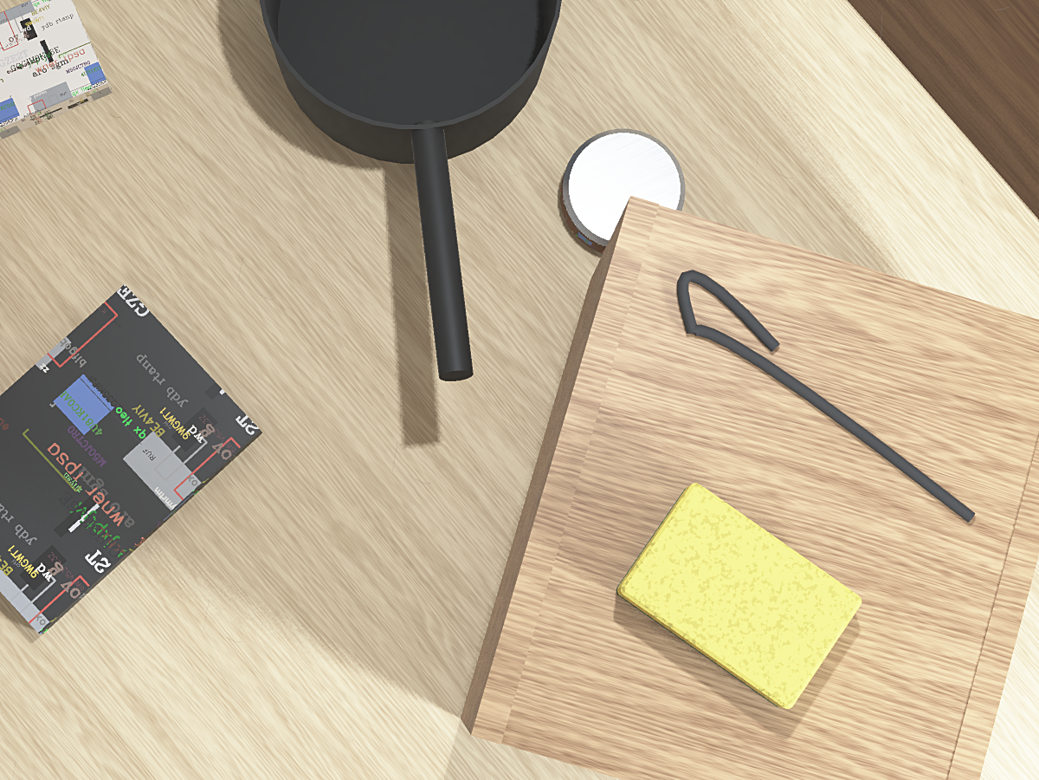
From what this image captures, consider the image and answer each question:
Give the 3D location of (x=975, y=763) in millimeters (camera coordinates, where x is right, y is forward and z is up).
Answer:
(253, 1208, -208)

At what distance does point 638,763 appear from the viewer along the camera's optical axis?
3.936ft

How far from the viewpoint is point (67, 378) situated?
4.852 ft

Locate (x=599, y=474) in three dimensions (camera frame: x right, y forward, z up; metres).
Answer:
(0.045, 1.218, -0.047)

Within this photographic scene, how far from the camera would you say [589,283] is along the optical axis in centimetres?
152.2

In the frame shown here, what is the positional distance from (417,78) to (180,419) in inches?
11.46

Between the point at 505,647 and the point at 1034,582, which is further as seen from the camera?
the point at 1034,582

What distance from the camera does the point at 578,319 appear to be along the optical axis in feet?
4.976

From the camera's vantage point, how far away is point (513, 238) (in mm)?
1523

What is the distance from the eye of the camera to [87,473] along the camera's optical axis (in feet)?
4.829

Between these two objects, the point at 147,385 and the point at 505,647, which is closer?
the point at 505,647

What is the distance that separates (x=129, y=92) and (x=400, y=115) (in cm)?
19.0

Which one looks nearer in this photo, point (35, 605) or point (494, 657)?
point (494, 657)

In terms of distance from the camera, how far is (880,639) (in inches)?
47.80

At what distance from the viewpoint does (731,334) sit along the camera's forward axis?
1230 millimetres

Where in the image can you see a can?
(613, 180)

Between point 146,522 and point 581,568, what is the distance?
38.6 cm

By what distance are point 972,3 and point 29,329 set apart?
126.4 centimetres
